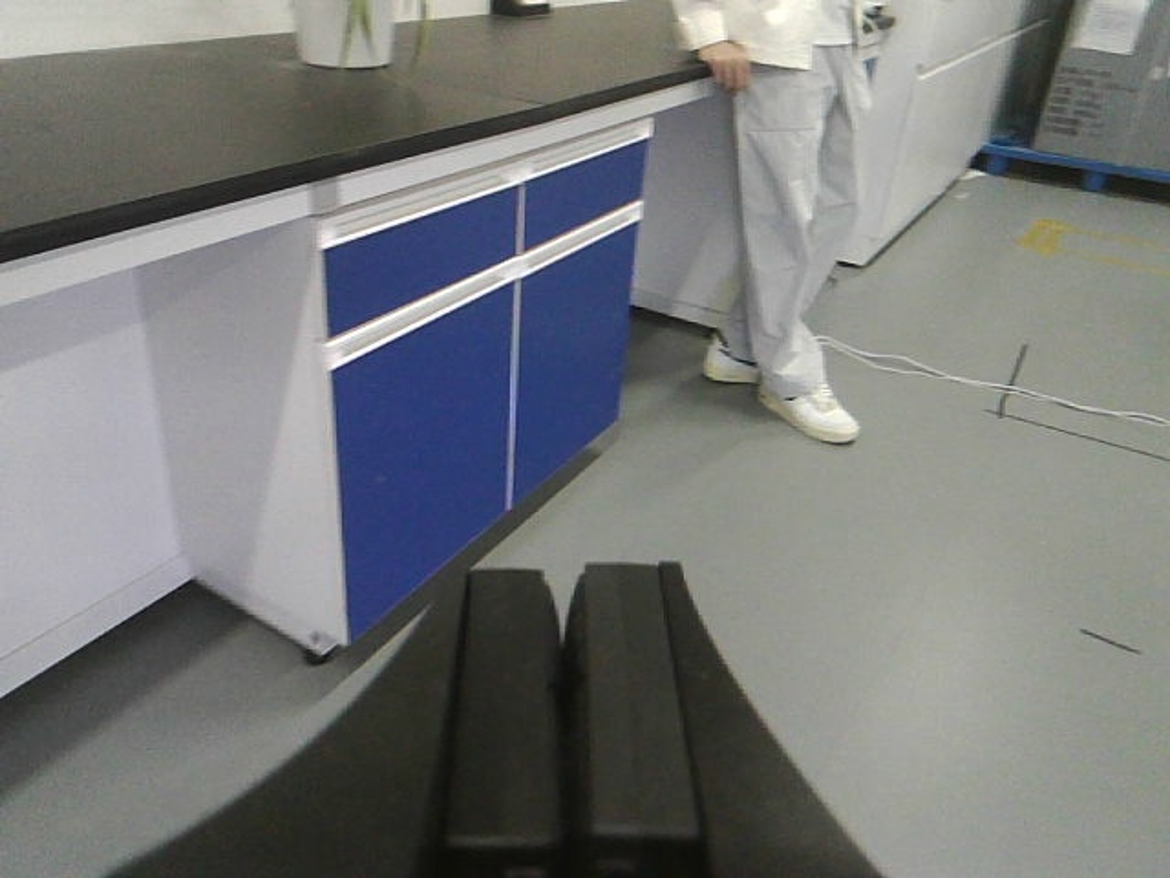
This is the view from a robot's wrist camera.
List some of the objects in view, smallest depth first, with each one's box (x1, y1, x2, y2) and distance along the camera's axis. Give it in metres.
- black object: [115, 582, 466, 878], 0.075 m
- black object: [656, 563, 879, 878], 0.077 m
- black object: [565, 565, 704, 878], 0.078 m
- black object: [441, 571, 563, 878], 0.081 m
- blue and white cabinet: [318, 123, 649, 640], 1.301 m
- white shoe: [759, 384, 859, 444], 2.005 m
- white shoe: [702, 335, 760, 384], 2.196 m
- white cable: [815, 335, 1170, 426], 2.367 m

